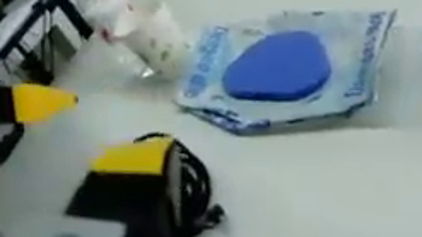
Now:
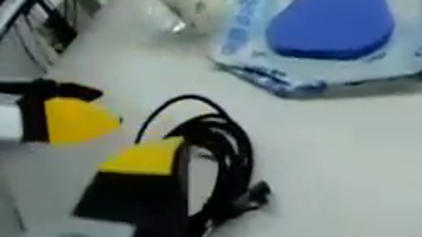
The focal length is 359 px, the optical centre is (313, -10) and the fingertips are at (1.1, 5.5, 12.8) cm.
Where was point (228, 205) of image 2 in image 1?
[190, 224]
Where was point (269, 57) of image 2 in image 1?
[225, 99]
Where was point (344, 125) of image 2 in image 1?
[287, 157]
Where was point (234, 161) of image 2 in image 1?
[195, 188]
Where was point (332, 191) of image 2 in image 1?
[276, 213]
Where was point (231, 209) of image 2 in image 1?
[192, 228]
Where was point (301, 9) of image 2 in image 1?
[253, 57]
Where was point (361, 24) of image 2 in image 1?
[302, 70]
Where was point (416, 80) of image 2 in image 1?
[344, 117]
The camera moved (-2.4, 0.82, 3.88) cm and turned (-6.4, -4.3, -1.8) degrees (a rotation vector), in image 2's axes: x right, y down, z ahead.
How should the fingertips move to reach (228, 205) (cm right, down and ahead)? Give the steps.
Match in image 1: (190, 224)
Lens distortion: too large to triangulate
Depth by eye ≈ 18.2 cm
Right of the camera ≈ -5.1 cm
Down from the camera ≈ 12.9 cm
From the fingertips = (right, down, depth) − fingertips = (-5.1, 12.9, 18.2) − (1.1, 5.5, 12.8) = (-6.2, 7.4, 5.4) cm
Between the fingers? no
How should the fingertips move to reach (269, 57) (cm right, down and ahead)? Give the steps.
Match in image 1: (225, 99)
Lens distortion: too large to triangulate
Depth by eye ≈ 28.8 cm
Right of the camera = (x − centre x) × depth ÷ focal length = (269 − 313) × 28.8 ÷ 359 = -3.5 cm
Down from the camera = (y − centre y) × depth ÷ focal length = (57 − (-10)) × 28.8 ÷ 359 = 5.4 cm
From the fingertips = (right, down, depth) − fingertips = (-3.5, 5.4, 28.8) − (1.1, 5.5, 12.8) = (-4.6, -0.1, 16.0) cm
Between the fingers? no
